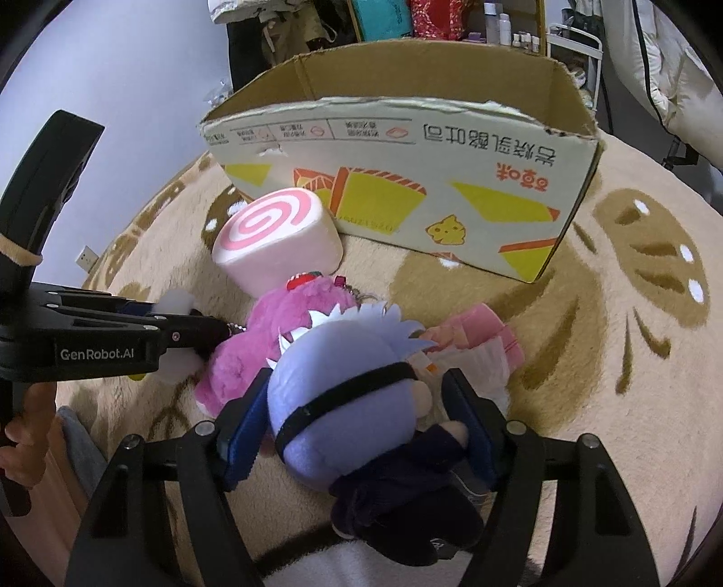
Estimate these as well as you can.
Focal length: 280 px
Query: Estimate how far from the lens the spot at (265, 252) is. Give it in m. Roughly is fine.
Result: 0.15 m
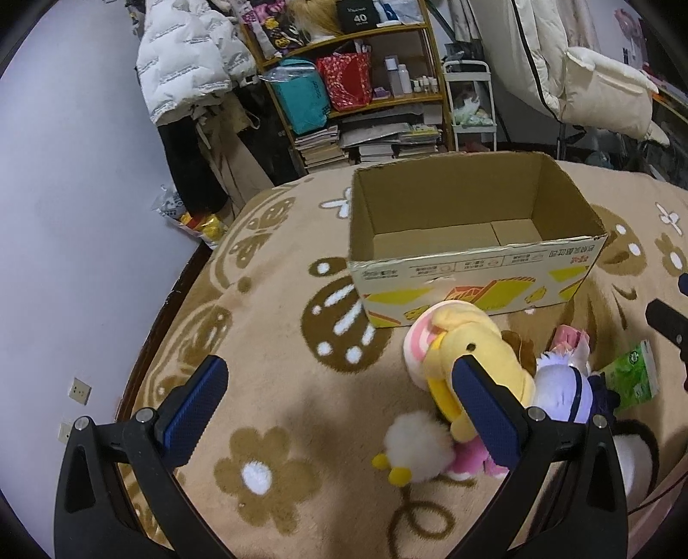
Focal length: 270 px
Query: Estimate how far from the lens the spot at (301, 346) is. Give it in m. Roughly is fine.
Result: 0.29 m
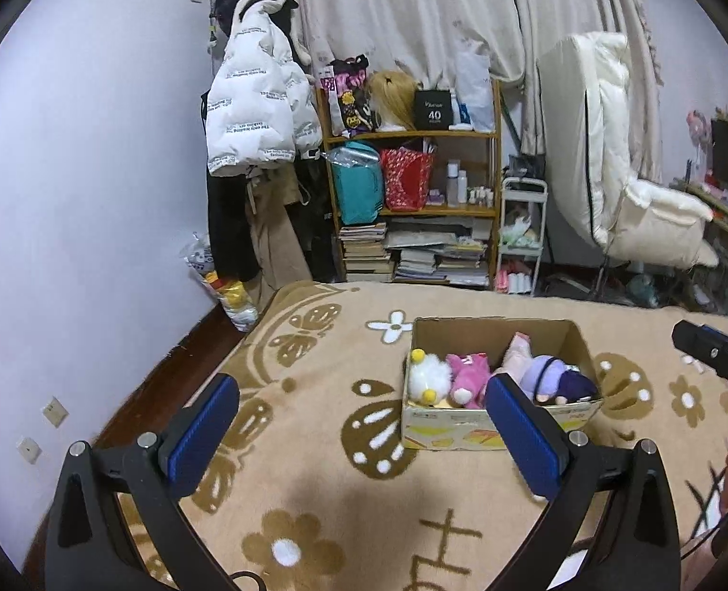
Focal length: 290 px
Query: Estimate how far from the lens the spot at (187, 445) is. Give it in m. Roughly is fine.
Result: 0.06 m
